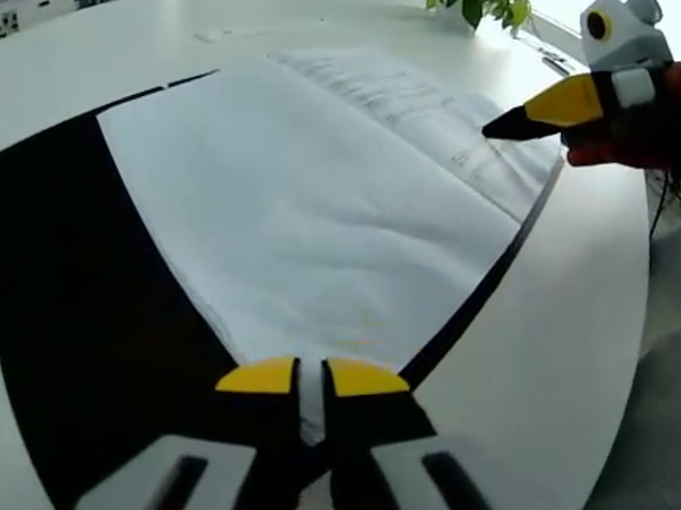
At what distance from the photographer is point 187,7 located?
0.484 metres

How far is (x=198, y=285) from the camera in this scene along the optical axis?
0.484ft

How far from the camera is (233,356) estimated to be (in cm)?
13.2

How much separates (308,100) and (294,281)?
17.8cm

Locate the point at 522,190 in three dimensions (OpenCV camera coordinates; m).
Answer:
(0.147, -0.047, 0.237)

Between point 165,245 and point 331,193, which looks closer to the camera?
point 165,245

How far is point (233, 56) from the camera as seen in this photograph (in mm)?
324

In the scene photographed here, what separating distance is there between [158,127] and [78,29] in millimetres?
508

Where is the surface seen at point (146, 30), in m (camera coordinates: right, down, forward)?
(-0.303, -0.343, 0.367)

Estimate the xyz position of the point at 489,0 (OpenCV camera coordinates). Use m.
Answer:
(0.404, -0.623, 0.603)

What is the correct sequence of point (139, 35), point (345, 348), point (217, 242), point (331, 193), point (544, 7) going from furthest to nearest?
1. point (544, 7)
2. point (139, 35)
3. point (331, 193)
4. point (217, 242)
5. point (345, 348)

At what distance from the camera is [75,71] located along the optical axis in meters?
0.262

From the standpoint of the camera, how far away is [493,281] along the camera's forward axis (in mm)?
186

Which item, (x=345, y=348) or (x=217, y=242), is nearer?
(x=345, y=348)

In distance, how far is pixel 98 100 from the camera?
23.0 centimetres

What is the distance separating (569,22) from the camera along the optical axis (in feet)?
4.788

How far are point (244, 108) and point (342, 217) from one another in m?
0.136

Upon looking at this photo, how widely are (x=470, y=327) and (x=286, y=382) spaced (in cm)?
10.7

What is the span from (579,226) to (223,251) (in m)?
0.286

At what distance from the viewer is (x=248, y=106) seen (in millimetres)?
245

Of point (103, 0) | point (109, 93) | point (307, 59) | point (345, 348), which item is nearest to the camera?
point (345, 348)

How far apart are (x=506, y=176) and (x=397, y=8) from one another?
2.635 feet

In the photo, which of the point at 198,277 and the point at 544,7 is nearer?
the point at 198,277
